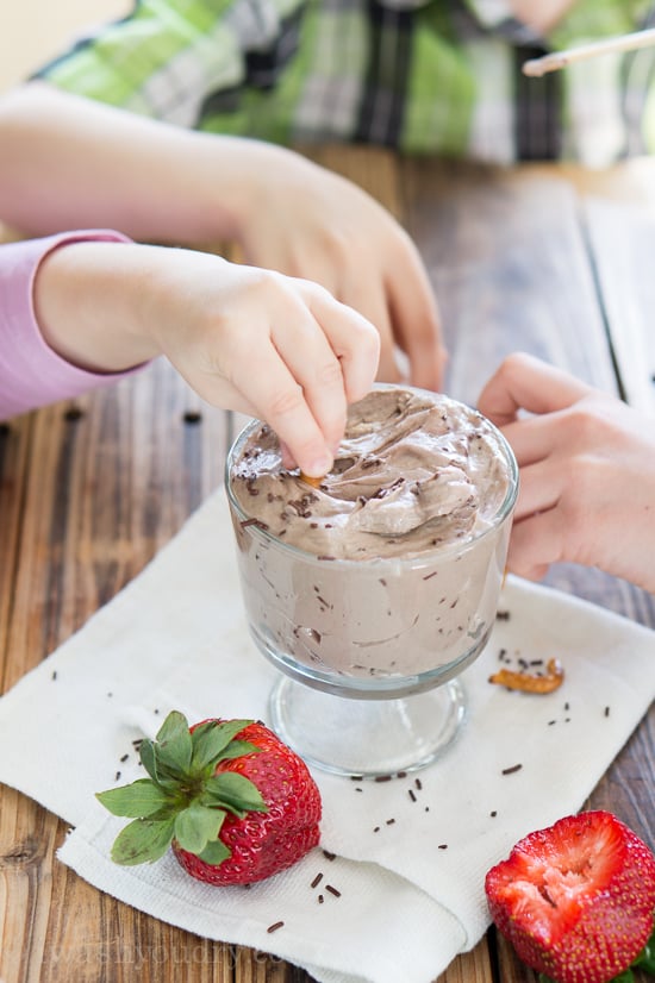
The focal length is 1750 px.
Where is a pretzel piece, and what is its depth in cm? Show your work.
Pixel: (531, 678)
Edge pixels: (490, 682), (563, 676)
Size in the image = sqrt((563 - 490)**2 + (682 - 676)**2) = 73 px
Real size ~ 2.5 cm
Depth = focal length * real size / size in the image = 1750 * 2.5 / 73 = 59.9 cm
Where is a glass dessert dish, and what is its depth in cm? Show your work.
Pixel: (375, 575)
Edge pixels: (347, 771), (404, 389)
Size in the image = sqrt((404 - 347)**2 + (771 - 389)**2) = 386 px
Real size ~ 11.7 cm
Depth = focal length * real size / size in the image = 1750 * 11.7 / 386 = 53.0 cm
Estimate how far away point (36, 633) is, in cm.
62.0
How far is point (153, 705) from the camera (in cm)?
58.7
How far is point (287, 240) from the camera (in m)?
0.704
